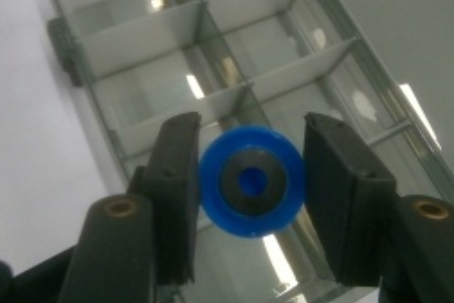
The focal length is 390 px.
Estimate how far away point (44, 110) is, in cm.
20.5
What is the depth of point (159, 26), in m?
0.19
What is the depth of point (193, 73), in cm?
22.2
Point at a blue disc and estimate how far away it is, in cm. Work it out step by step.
Position in the image: (251, 163)
Endpoints: (252, 127), (252, 237)
Size in pixels = 237 − 127 = 110 px
True size ≈ 2.4 cm
Depth = focal length × true size ÷ size in pixels = 390 × 2.4 ÷ 110 = 8.5 cm
